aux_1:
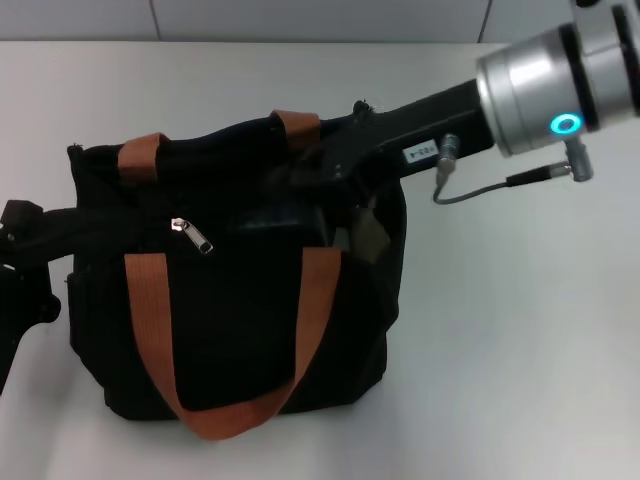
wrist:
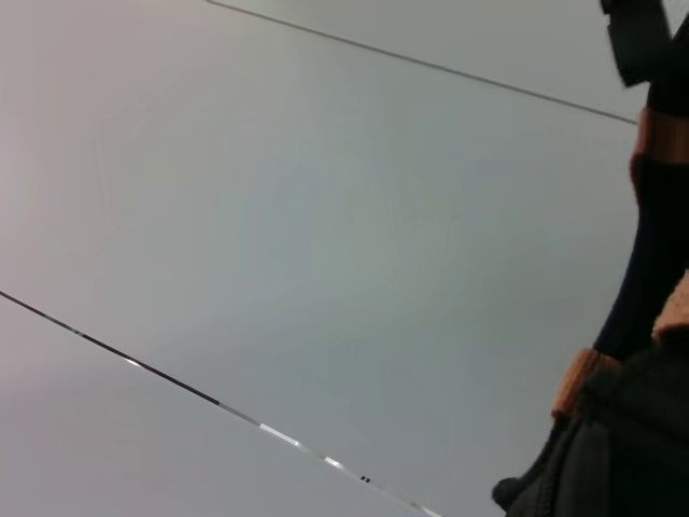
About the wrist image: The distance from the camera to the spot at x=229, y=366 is 24.4 inches.
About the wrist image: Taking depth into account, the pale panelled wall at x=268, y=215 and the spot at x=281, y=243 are 1.4 inches apart.
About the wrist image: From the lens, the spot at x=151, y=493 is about 23.1 inches away.
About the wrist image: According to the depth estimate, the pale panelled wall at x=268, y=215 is 26.5 inches from the camera.
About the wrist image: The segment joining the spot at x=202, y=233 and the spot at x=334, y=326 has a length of 6.9 inches.
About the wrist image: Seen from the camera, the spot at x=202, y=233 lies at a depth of 26.7 inches.
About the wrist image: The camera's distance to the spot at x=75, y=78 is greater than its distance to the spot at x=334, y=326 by 6.7 inches.
